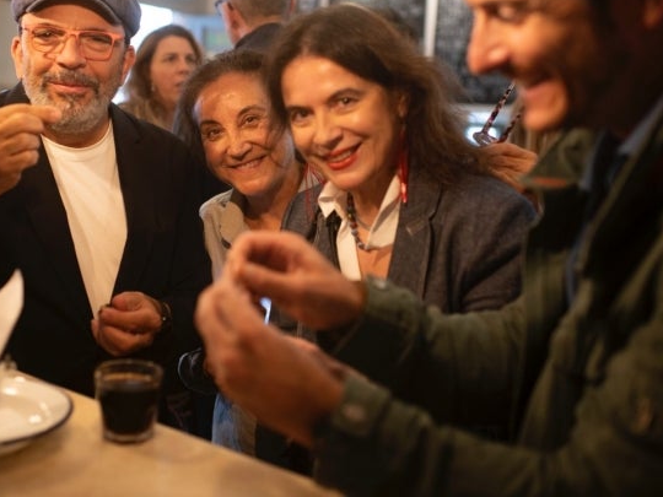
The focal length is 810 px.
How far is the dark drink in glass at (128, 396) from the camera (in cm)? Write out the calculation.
Endpoints: (128, 358), (128, 443)
Actual size ≈ 12.5 cm
Apparent size = 443 − 358 = 85 px
Distance from the camera = focal length × actual size / apparent size = 810 × 12.5 / 85 = 119.1 cm
